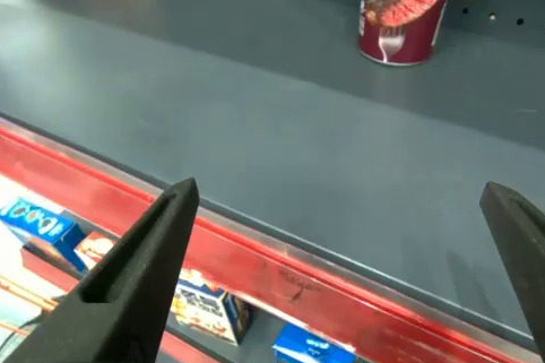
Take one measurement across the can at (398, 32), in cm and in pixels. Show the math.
Real size ≈ 5.9 cm
Edges: (360, 32), (438, 32)
Apparent size = 438 - 360 = 78 px
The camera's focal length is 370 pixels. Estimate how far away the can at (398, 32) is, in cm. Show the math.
Depth = focal length * real size / apparent size = 370 * 5.9 / 78 = 28.0 cm
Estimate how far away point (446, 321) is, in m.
0.158
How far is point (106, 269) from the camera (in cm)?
8.3
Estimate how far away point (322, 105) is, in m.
0.248
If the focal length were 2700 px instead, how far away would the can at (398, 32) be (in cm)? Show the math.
Depth = focal length * real size / apparent size = 2700 * 5.9 / 78 = 204.2 cm
